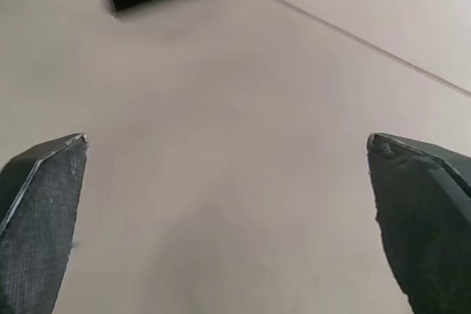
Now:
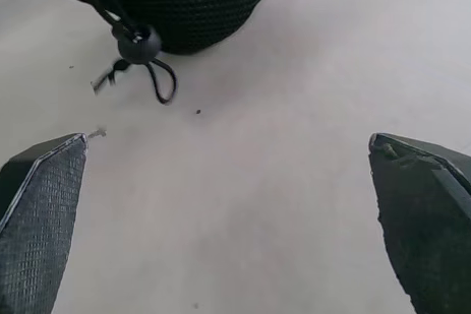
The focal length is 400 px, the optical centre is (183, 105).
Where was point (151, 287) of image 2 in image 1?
out of view
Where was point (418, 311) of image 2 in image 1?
on the gripper
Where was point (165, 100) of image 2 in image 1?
hidden
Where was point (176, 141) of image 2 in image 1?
hidden
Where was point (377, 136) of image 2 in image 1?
on the gripper
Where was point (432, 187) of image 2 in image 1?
on the gripper
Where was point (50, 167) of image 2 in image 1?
on the gripper
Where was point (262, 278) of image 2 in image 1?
out of view
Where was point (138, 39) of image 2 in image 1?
moved
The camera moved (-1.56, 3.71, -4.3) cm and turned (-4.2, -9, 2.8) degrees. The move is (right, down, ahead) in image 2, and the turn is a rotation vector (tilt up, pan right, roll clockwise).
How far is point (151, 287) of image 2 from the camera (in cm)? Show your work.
Match in image 1: out of view, so can't triangulate
Depth by eye ≈ 13.1 cm
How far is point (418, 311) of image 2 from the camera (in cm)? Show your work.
Match in image 1: it moves with the camera, so can't triangulate
Depth by eye ≈ 7.5 cm
